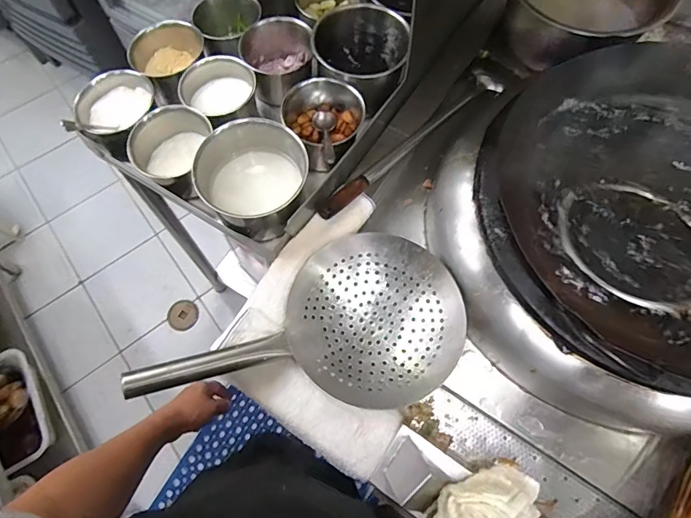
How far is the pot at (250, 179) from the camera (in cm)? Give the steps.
Endpoints: (256, 117), (256, 241)
Physical size ≈ 18.3 cm
Apparent size = 241 - 117 = 124 px
Focal length ≈ 430 px
Depth = focal length · physical size / apparent size = 430 · 18.3 / 124 = 63.5 cm
